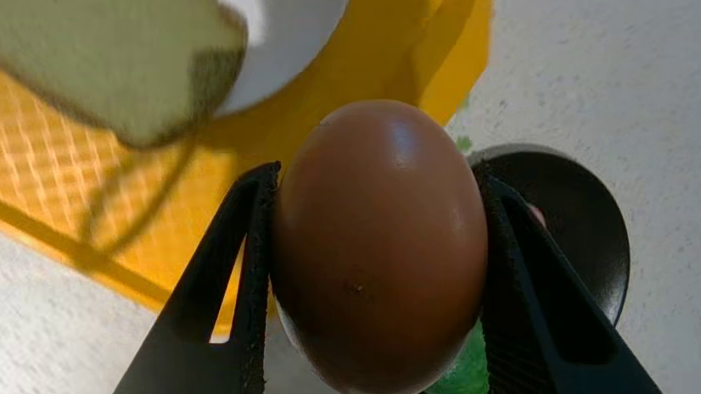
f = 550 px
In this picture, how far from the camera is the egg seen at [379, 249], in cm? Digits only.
8.7

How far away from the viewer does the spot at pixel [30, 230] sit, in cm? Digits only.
28.6

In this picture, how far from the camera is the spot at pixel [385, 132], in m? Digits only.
0.097

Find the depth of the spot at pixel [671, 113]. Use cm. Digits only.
42.3

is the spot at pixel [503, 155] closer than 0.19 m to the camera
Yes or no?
No.

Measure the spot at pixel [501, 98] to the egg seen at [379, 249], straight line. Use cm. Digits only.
31.2

